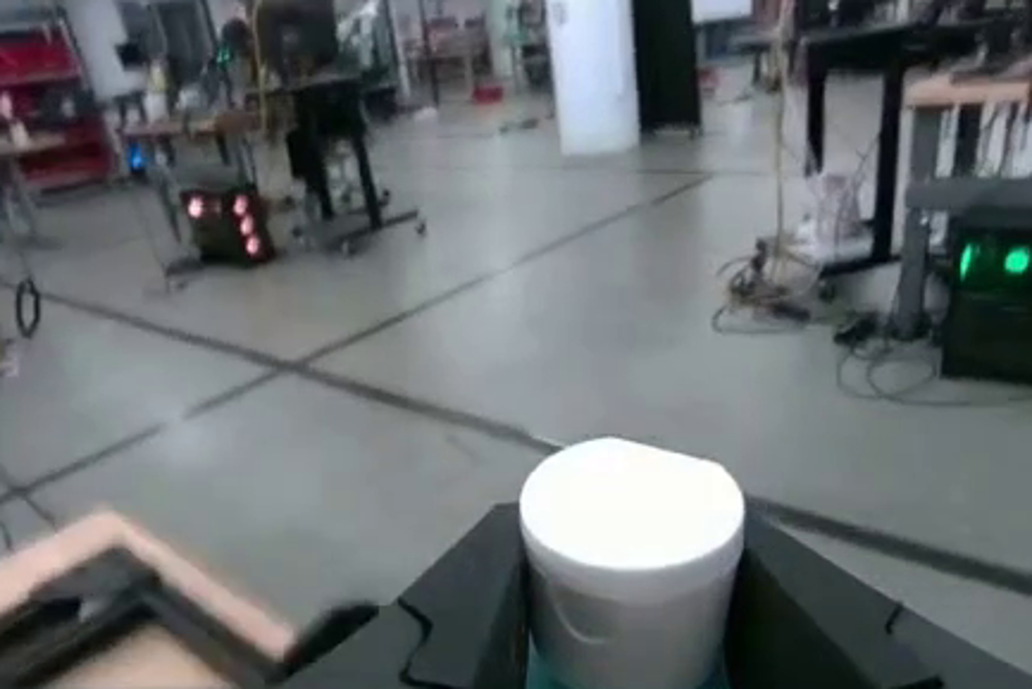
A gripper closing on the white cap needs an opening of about 26 millimeters.
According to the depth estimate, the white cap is 92 millimeters from the camera.
